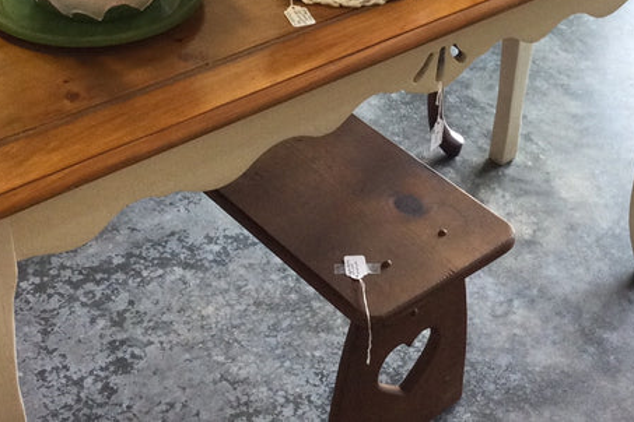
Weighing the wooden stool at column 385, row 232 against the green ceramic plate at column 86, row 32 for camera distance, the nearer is the green ceramic plate.
